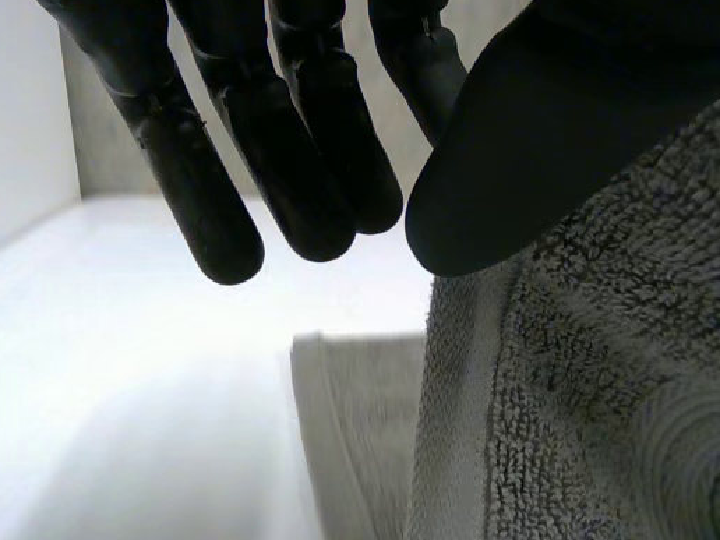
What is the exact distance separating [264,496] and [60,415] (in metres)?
0.129

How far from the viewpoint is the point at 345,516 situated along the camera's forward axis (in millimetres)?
238

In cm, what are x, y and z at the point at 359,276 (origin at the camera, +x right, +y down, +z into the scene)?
(0.0, 0.6, 47.7)

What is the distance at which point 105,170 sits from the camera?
72.4 cm

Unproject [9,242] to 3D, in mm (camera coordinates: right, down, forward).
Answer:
(-340, -27, 544)

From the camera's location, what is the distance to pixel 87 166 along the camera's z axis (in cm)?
71.9

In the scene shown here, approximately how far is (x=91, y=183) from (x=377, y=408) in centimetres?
58.3

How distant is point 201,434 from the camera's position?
0.284 metres

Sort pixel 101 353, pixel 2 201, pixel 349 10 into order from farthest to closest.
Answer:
pixel 349 10, pixel 2 201, pixel 101 353

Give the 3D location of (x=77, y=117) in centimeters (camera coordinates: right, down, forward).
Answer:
(-35.3, -19.1, 69.8)

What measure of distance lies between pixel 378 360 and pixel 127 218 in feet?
1.357

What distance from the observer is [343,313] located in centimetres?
41.0

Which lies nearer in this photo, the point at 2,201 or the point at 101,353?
the point at 101,353

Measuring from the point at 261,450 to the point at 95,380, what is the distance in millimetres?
121

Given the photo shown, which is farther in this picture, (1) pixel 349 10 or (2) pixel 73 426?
(1) pixel 349 10

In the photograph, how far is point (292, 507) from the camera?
242mm

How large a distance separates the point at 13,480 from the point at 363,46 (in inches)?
23.74

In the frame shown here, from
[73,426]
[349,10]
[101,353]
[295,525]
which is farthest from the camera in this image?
[349,10]

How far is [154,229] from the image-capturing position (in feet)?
1.957

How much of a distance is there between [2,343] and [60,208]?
0.340 meters

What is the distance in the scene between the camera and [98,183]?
28.63 inches

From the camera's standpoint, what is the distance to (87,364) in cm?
34.1
